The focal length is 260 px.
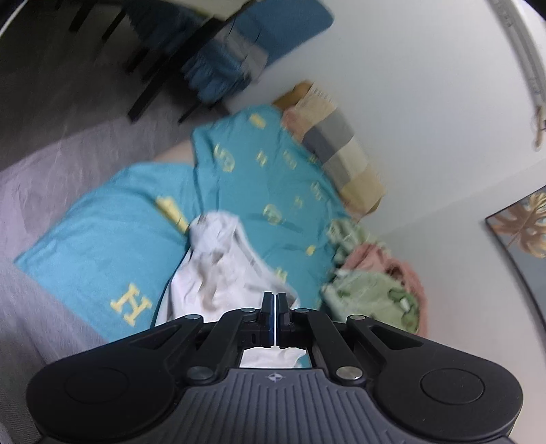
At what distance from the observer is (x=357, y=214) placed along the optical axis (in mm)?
1343

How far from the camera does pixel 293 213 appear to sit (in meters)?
0.802

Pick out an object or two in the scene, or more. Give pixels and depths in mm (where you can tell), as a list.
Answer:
- blue chair (273, 27): 1024 mm
- pink cloth (392, 263): 884 mm
- white garment (222, 269)
- teal bed sheet (102, 239): 295 mm
- wall (426, 102): 1123 mm
- green fleece blanket (371, 297): 727 mm

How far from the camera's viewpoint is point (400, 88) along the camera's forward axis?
112.5 cm

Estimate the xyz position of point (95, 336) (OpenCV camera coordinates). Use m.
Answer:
(-0.218, 0.117, 0.234)

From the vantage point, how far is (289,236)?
718mm

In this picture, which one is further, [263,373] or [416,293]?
[416,293]

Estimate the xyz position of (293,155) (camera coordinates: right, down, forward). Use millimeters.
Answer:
(72, -341, 998)

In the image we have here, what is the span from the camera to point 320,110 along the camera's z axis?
3.740 feet

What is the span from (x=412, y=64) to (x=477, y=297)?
126.2cm

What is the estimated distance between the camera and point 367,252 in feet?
3.066

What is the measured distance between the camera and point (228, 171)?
59.5 centimetres

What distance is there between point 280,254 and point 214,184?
248 millimetres

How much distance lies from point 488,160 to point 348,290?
1405 mm

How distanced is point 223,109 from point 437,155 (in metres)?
1.370

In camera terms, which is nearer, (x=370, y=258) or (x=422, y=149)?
(x=370, y=258)

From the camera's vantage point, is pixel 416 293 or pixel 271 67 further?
pixel 271 67

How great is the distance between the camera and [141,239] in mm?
347
